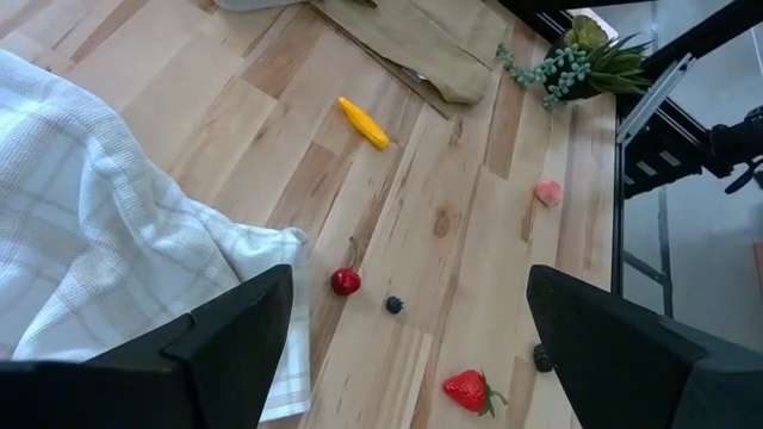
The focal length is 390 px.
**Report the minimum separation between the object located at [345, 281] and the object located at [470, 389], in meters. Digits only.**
0.115

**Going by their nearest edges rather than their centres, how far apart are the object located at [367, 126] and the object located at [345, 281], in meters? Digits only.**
0.133

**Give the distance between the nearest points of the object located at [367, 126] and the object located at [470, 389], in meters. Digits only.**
0.220

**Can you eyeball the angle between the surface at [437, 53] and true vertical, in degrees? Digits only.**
83

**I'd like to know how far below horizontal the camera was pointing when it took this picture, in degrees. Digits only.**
57

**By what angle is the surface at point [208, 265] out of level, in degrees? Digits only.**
32

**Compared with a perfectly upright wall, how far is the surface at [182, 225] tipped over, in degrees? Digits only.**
62

